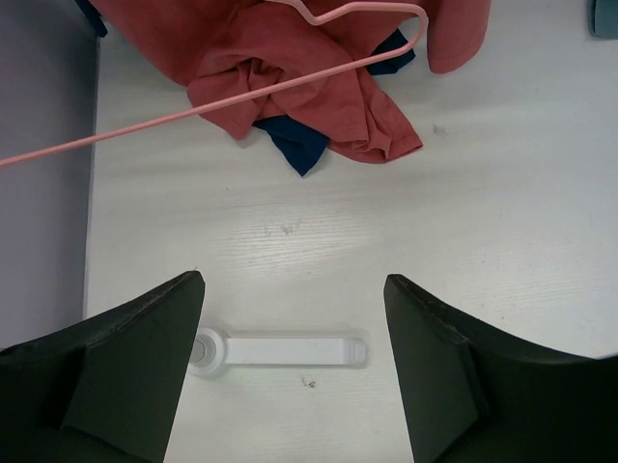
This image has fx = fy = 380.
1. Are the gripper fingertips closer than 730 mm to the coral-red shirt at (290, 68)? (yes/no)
yes
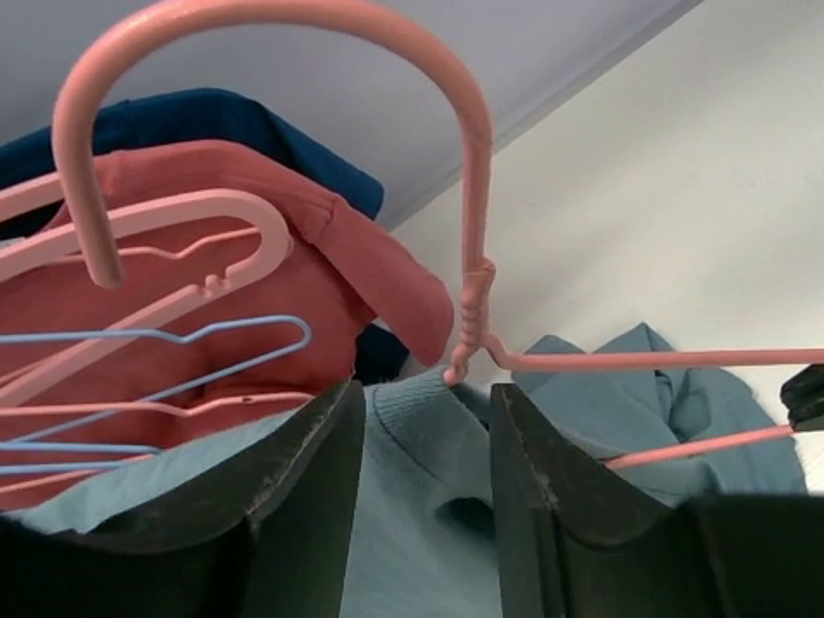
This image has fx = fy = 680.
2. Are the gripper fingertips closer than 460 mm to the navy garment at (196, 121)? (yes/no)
yes
